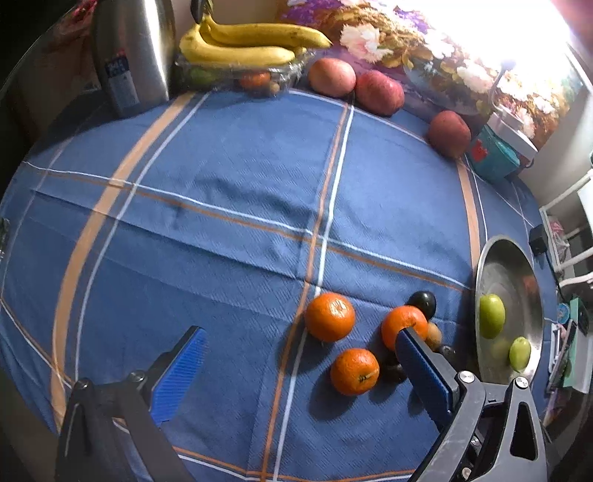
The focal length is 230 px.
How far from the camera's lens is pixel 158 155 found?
19.6 centimetres

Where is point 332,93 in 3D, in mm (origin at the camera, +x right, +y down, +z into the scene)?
(48, -246, 267)

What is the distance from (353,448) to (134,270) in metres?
0.243

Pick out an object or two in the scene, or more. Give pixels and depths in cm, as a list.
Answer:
- oranges (329, 316): 14.9 cm
- bowl (492, 260): 23.4 cm

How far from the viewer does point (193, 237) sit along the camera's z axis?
176 mm

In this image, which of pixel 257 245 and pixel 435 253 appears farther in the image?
pixel 435 253

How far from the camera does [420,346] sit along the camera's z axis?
0.285 ft

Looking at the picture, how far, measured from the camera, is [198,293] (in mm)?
163

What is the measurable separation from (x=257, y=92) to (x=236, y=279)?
10.15 inches

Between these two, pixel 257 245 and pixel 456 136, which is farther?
pixel 456 136

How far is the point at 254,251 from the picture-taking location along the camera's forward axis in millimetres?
182

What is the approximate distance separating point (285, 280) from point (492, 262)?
0.288 m

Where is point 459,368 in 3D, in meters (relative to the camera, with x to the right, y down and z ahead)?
(0.171, 0.115, 0.180)

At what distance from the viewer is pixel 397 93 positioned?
245 mm

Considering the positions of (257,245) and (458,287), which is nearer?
(257,245)

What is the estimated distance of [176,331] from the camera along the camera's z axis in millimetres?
151

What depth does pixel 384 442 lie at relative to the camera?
0.478 feet

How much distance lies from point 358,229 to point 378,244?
0.024 metres
